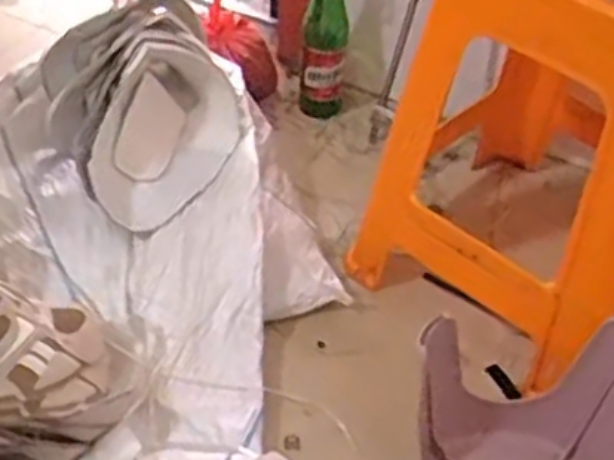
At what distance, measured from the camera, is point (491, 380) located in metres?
1.10

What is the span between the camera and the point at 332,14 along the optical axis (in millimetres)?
1342

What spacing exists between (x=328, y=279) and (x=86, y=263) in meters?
0.31

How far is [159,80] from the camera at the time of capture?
4.007 ft

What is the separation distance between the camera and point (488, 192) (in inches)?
54.21

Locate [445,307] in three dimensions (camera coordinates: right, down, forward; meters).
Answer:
(0.184, 0.103, 1.160)

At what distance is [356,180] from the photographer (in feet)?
4.51

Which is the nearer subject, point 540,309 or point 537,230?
point 540,309

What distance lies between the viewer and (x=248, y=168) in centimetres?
115.5

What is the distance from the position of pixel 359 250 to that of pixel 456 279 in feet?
0.49

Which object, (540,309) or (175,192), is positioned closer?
(540,309)

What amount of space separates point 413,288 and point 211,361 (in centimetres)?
30.6

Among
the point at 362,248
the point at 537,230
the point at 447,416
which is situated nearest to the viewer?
the point at 447,416

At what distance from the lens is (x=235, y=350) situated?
3.383 ft

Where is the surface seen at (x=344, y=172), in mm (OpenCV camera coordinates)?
(59, -89, 1374)

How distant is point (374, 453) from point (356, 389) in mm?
90

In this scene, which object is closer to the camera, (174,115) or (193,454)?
(193,454)

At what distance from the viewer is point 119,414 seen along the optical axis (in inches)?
35.92

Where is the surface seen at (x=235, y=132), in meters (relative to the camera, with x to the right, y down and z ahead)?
(-0.098, -0.133, 1.197)

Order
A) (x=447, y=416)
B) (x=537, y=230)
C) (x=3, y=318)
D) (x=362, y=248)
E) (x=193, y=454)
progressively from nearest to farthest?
(x=3, y=318) → (x=193, y=454) → (x=447, y=416) → (x=362, y=248) → (x=537, y=230)

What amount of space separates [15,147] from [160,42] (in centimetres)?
24.6

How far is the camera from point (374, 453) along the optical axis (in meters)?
1.04

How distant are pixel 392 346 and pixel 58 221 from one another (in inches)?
17.92
